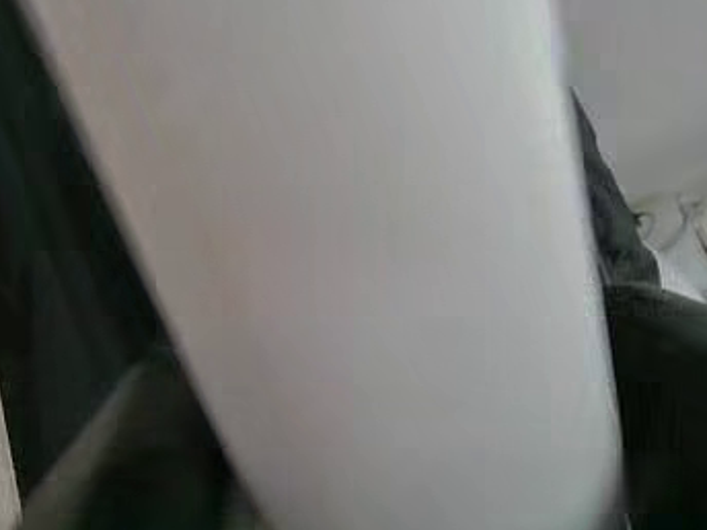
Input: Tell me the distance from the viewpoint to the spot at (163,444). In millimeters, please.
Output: about 61 mm
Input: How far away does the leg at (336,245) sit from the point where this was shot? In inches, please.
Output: about 2 in
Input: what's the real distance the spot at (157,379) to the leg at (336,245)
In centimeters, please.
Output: about 2 cm
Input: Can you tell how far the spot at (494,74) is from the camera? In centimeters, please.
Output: about 5 cm
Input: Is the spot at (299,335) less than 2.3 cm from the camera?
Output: no
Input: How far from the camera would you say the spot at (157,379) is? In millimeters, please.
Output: about 68 mm
